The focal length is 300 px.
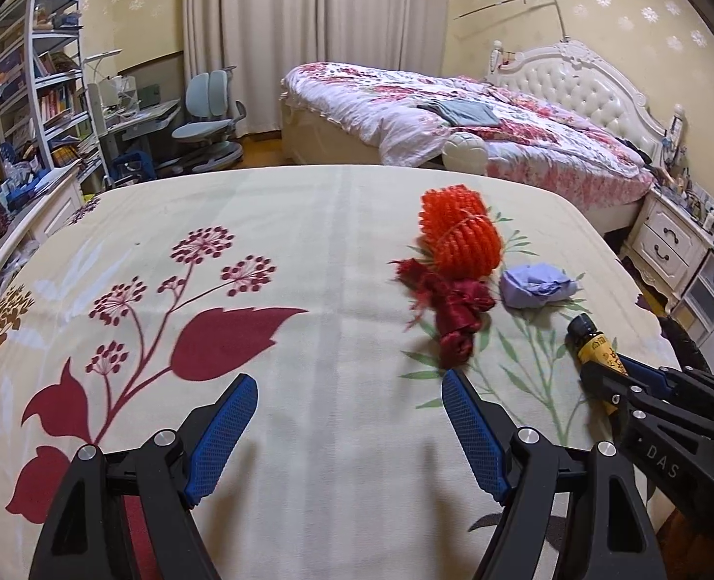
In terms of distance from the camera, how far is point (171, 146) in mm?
2023

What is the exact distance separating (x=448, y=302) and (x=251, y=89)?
9.051 ft

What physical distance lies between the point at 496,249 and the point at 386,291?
0.252ft

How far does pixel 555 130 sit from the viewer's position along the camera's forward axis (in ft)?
2.810

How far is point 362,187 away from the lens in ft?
1.001

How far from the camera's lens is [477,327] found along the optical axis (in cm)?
15.3

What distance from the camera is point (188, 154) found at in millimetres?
2018

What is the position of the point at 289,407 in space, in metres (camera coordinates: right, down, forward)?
(-0.032, 0.056, 0.134)

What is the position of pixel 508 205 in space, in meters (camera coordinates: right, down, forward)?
(0.173, -0.097, 0.304)

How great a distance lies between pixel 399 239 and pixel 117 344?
0.224 m

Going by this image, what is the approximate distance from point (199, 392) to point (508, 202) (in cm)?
34.7

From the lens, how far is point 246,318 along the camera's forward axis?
17.2 cm

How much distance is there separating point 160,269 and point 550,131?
1.112 metres

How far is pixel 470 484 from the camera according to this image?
10.8 cm

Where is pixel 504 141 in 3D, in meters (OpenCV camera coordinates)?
(0.361, -0.361, 0.606)

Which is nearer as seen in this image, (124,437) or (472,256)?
(124,437)

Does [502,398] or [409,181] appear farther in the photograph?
[409,181]

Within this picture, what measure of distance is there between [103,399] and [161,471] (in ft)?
0.401

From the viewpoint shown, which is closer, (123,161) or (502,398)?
(502,398)

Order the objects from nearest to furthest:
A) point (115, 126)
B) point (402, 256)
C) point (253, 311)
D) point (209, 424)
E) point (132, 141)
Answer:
point (209, 424) → point (253, 311) → point (402, 256) → point (115, 126) → point (132, 141)

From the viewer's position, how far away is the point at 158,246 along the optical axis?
0.741 feet

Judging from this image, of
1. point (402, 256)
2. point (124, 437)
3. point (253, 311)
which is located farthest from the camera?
point (402, 256)

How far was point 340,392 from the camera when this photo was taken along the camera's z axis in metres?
0.141
